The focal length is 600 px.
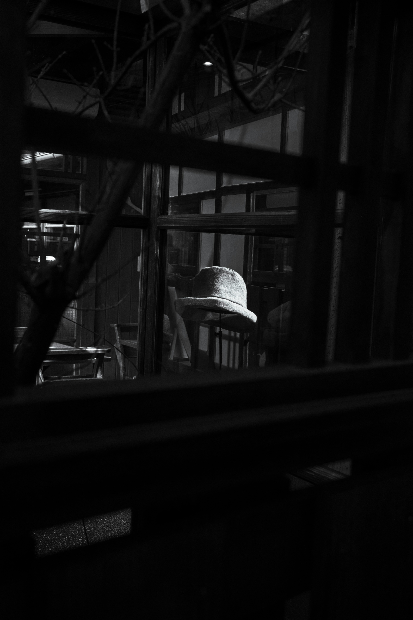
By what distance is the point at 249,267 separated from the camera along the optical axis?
2857mm

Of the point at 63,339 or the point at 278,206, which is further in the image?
the point at 63,339

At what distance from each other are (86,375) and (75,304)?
0.47m

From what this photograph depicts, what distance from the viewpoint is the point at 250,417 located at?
0.79 metres

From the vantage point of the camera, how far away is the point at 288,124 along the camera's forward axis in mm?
2578

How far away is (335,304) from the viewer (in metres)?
2.49

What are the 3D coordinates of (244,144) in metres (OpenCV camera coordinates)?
(0.18, -0.76, 2.77)

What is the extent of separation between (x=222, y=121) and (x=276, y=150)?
74 centimetres

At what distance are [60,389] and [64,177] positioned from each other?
2769 millimetres

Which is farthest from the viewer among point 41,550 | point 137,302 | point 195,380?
point 137,302

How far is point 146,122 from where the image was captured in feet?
3.55

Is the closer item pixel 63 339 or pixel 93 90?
pixel 93 90

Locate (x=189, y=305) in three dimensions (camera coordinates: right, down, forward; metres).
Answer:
(-0.09, -0.02, 3.12)

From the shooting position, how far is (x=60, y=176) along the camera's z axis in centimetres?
328

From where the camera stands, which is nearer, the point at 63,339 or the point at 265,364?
the point at 265,364

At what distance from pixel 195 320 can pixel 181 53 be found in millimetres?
2149

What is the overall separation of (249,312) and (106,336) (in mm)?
1244

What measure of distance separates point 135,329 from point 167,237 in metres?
0.61

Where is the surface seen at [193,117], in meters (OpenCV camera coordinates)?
(-0.07, -1.00, 3.15)

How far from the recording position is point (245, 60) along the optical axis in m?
2.75

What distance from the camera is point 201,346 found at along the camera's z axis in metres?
3.20

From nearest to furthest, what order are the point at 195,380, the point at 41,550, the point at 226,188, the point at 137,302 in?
the point at 195,380 → the point at 41,550 → the point at 226,188 → the point at 137,302

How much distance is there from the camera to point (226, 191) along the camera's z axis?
2.97m
